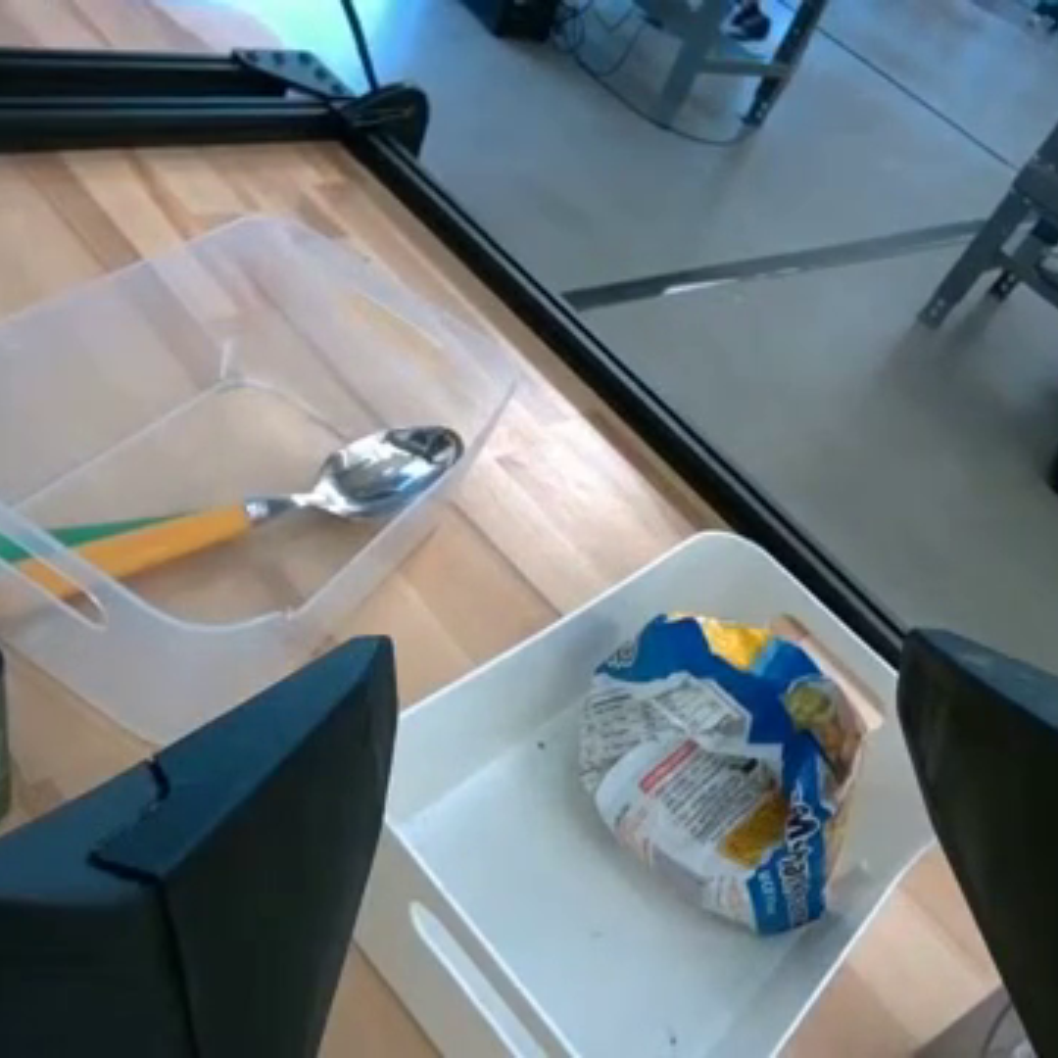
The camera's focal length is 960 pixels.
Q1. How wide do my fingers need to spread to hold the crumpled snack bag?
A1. 8.8 cm, roughly.

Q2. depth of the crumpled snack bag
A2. 31.1 cm.

